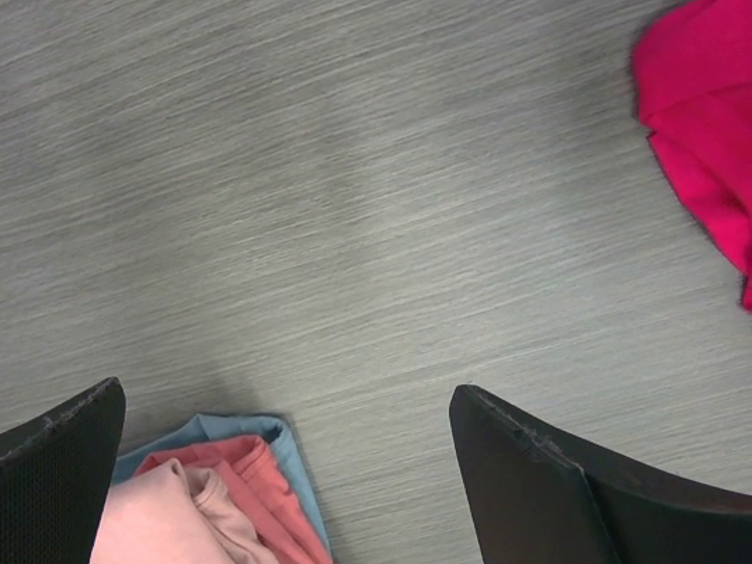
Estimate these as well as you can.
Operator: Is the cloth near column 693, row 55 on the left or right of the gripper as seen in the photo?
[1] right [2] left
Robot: 1
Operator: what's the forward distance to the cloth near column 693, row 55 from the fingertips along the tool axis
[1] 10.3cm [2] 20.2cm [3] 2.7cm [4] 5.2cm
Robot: 2
